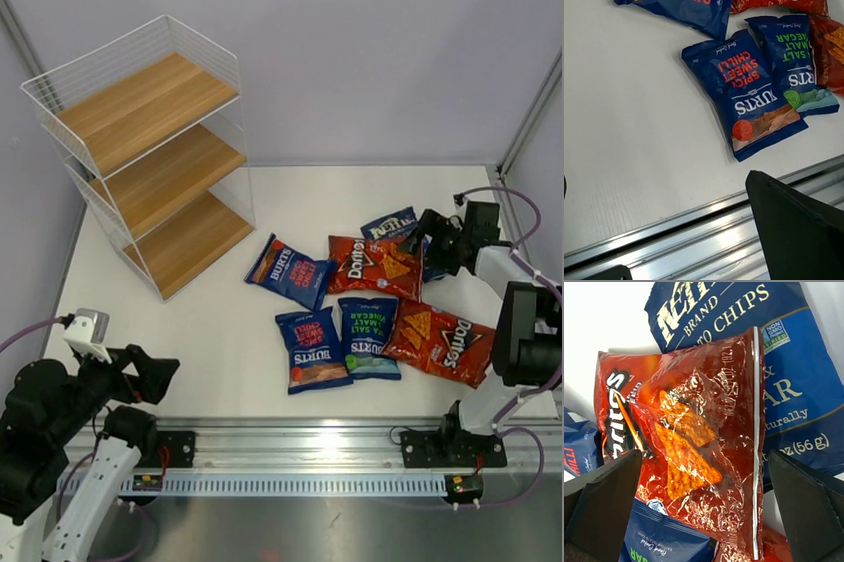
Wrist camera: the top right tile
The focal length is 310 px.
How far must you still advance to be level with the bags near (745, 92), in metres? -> 0.262 metres
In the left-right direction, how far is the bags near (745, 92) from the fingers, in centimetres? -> 12.3 centimetres to the right
